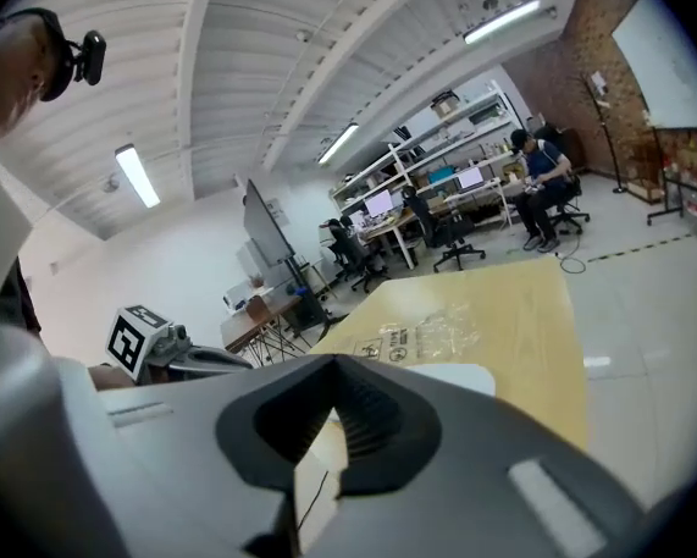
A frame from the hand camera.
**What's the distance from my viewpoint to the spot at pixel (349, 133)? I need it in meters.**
2.670 meters.

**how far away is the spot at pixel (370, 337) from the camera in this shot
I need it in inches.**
19.4 inches.

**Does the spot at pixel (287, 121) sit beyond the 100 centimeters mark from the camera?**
Yes.

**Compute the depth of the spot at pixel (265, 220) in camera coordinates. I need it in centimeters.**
139.2 centimeters.

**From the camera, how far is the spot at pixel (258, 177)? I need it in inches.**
121.5 inches.

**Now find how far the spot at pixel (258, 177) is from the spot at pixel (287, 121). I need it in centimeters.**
136.1 centimeters.

